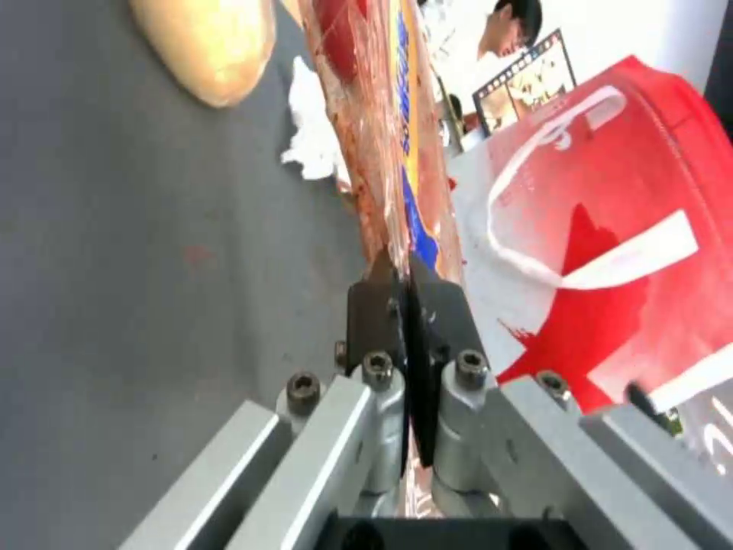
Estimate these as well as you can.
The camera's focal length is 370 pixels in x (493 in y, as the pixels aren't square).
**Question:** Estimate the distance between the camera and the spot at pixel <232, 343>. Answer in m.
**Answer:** 0.188

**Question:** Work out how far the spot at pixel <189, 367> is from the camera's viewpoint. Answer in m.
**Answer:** 0.164

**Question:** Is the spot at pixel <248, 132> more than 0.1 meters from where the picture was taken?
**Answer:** Yes

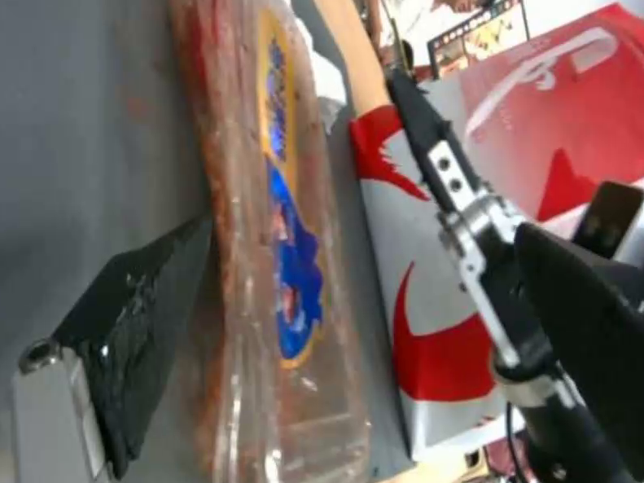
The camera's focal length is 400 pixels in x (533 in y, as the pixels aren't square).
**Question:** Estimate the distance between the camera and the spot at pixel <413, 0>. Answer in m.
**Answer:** 1.956

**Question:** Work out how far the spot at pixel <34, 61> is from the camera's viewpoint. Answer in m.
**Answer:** 0.122

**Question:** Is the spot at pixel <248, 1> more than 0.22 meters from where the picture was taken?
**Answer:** No

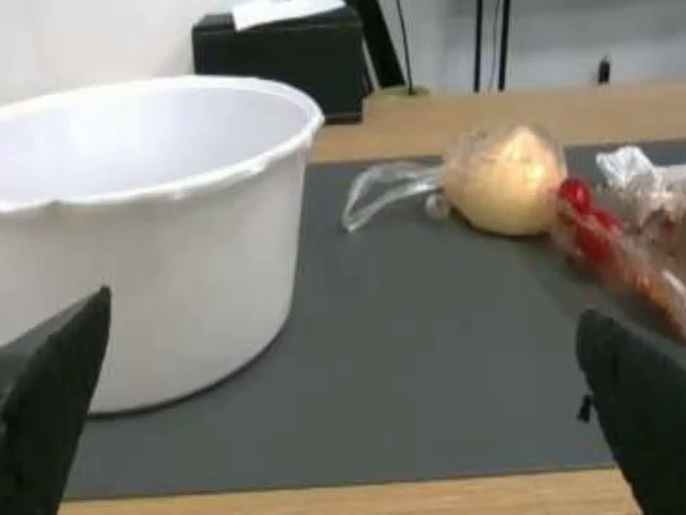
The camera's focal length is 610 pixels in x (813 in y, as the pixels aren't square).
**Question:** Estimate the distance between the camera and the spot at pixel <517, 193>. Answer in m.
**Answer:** 0.445

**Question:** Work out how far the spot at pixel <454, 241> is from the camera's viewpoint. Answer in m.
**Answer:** 0.454

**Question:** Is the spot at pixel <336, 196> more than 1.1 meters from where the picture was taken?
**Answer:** No

